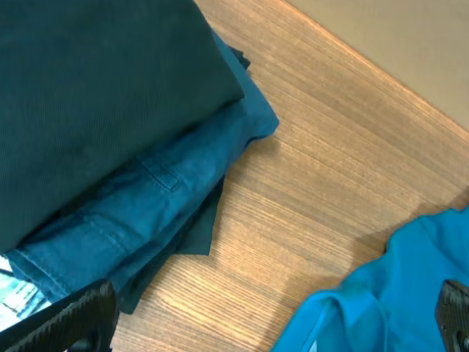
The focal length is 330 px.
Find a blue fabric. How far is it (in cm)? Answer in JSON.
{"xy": [101, 243], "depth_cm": 21.2}
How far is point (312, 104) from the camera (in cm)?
40.0
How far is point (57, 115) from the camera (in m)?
0.191
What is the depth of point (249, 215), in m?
0.340
